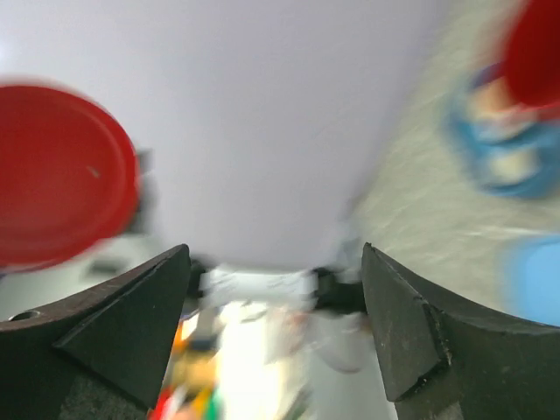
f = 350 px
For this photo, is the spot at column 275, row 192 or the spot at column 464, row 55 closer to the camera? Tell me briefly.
Pretty sure it's the spot at column 464, row 55.
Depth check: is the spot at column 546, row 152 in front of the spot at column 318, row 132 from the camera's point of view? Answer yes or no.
yes
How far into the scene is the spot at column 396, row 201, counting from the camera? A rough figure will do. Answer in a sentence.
The camera is 68 centimetres from the spot at column 396, row 201.
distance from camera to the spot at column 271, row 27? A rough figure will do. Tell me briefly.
Somewhere near 66 centimetres.
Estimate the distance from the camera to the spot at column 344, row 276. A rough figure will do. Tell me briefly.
68 centimetres, roughly.
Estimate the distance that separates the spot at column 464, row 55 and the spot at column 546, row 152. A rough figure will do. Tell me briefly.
Looks like 27 centimetres.
